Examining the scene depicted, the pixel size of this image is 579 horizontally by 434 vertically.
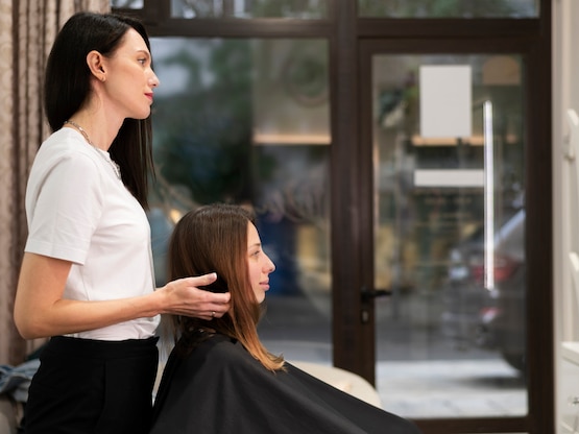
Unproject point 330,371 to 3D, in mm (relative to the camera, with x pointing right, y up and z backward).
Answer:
(161, -612, -3119)

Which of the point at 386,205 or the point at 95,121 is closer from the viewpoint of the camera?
the point at 95,121

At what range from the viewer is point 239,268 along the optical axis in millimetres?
1700

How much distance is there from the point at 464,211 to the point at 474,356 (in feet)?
2.27

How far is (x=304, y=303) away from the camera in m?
3.71

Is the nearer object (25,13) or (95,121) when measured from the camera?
(95,121)

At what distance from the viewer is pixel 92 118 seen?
149 cm

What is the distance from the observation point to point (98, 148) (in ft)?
4.91

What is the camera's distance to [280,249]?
3.70 meters

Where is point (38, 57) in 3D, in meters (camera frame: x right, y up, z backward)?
(-1.04, 0.66, -3.28)

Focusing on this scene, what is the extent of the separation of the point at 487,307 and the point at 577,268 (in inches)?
31.7

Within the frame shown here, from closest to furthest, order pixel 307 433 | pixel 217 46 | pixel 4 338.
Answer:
pixel 307 433 → pixel 4 338 → pixel 217 46

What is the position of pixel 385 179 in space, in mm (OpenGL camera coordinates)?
(453, 175, -3726)

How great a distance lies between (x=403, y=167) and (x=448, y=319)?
2.48 feet

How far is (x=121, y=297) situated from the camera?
143 centimetres

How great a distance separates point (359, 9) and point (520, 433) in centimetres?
214

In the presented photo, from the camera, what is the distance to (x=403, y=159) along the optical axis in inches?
147

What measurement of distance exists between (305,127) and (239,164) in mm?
353

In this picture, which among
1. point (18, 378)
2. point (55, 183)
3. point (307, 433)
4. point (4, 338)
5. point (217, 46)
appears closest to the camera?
point (55, 183)

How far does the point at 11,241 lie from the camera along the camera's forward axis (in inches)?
124

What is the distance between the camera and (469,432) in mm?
3716

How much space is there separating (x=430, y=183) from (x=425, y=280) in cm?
46

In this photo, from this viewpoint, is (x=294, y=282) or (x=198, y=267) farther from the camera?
(x=294, y=282)
